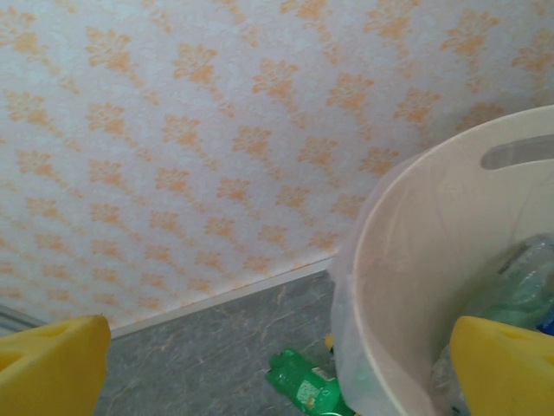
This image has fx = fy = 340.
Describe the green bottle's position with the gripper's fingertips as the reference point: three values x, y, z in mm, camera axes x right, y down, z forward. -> (44, 210, 347)
